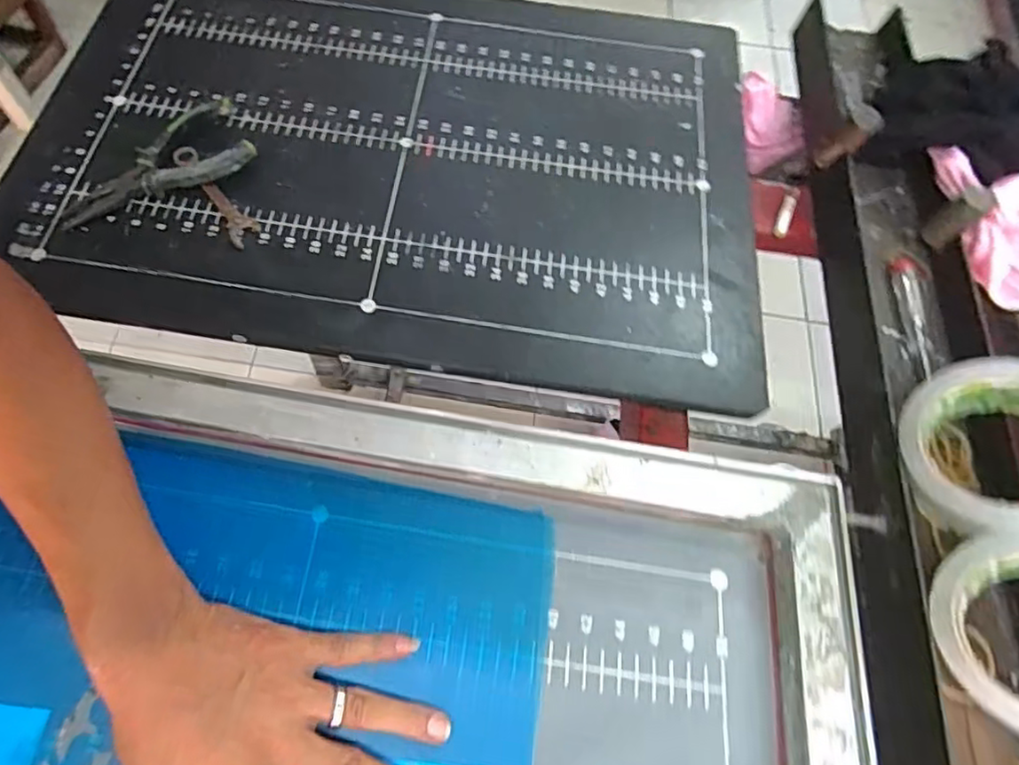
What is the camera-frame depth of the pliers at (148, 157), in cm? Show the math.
Edge pixels: (63, 231), (245, 140)
Physical size across the view ≈ 15.9 cm
Size in pixels = √((245 − 63)² + (231 − 140)²) = 203 px
Focal length ≈ 630 px
Depth = focal length × physical size / size in pixels = 630 × 15.9 / 203 = 49.3 cm
